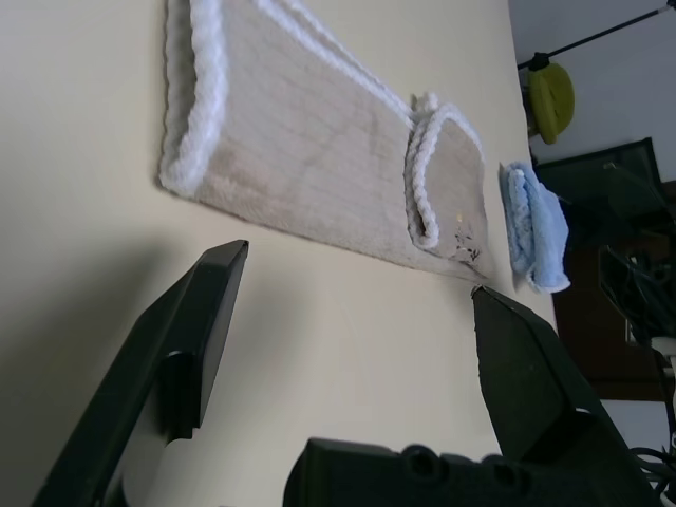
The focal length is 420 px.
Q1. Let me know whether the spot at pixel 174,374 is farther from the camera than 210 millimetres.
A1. no

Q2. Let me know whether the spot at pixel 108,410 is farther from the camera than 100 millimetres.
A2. no

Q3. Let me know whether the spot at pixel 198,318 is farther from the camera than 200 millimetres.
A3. no

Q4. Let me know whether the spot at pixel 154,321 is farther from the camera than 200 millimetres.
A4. no

